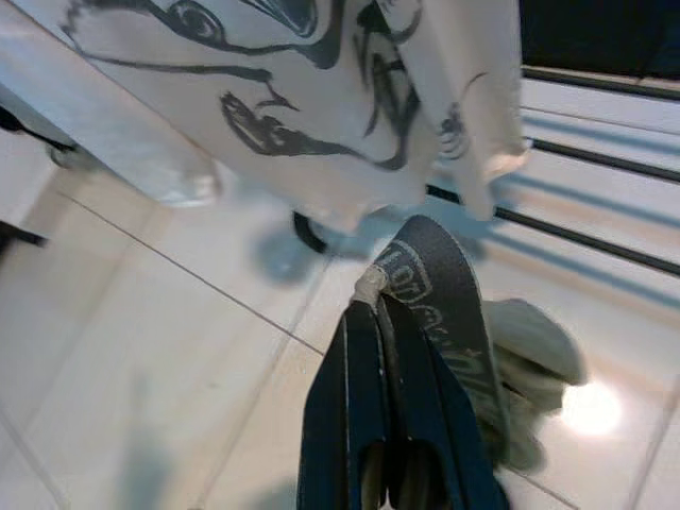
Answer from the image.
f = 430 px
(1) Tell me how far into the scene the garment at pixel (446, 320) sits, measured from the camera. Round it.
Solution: 11 centimetres.
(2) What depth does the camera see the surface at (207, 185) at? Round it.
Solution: 48 centimetres.
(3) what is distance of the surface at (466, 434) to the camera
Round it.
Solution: 7 centimetres.
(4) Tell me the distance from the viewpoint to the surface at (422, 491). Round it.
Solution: 7 centimetres.
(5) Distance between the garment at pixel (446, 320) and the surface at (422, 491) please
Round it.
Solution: 5 centimetres.
